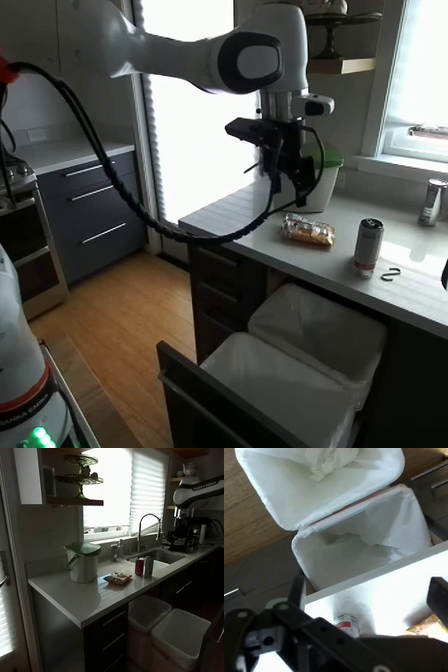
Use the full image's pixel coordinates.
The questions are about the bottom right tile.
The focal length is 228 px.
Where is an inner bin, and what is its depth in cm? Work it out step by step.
Location: (399, 514)
Edges: (300, 565), (422, 512)
Size in pixels = sqrt((422 - 300)**2 + (565 - 512)**2) = 133 px
Actual size ~ 37.5 cm
Depth = focal length * actual size / size in pixels = 228 * 37.5 / 133 = 64.3 cm
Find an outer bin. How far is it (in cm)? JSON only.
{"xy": [290, 488], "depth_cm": 78.1}
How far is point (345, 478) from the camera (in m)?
0.784
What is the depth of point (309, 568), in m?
0.710
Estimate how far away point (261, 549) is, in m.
1.295
